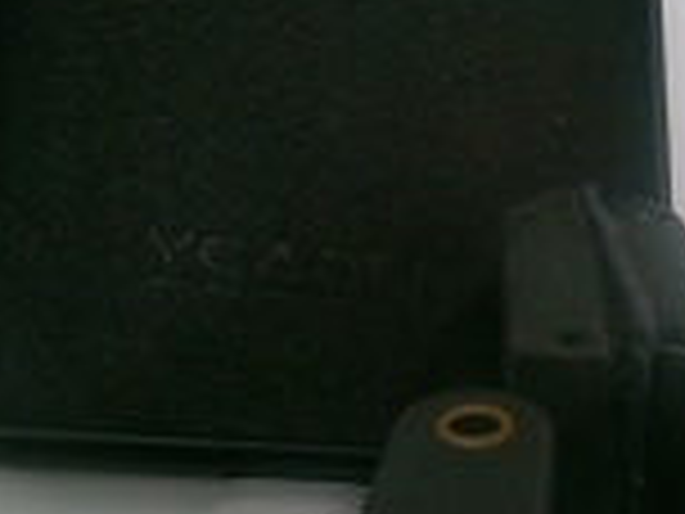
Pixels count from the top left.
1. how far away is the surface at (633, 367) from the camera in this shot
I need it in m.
0.075
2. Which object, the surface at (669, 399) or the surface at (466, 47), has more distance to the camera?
surface at (466, 47)
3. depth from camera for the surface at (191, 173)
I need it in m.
0.097
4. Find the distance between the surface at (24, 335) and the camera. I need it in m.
0.089
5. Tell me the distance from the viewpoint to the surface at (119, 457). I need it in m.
0.087
